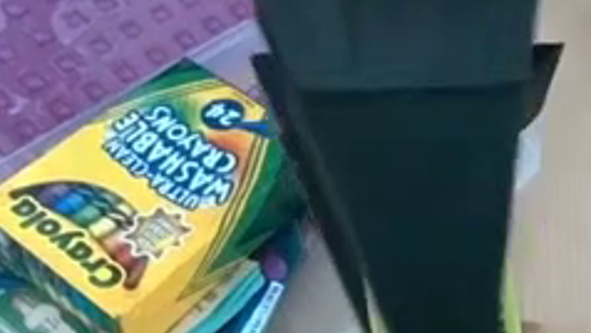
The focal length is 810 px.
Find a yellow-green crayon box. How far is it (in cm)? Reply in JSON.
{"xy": [147, 205], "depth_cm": 27.0}
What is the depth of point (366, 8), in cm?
10.0
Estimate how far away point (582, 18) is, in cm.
44.7
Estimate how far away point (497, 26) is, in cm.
9.9
